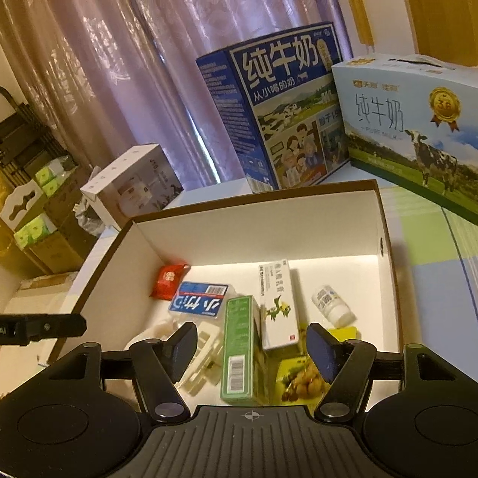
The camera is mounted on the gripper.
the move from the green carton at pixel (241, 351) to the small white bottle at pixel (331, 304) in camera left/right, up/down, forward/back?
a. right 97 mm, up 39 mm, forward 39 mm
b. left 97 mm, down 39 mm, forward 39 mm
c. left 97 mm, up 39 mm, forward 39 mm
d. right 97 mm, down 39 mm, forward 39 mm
a.
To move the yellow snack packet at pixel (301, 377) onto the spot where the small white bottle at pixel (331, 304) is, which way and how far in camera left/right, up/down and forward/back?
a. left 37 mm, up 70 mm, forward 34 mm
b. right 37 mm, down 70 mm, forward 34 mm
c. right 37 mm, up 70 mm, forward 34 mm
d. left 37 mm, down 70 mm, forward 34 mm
c.
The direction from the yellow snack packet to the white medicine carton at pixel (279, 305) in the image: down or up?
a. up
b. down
a.
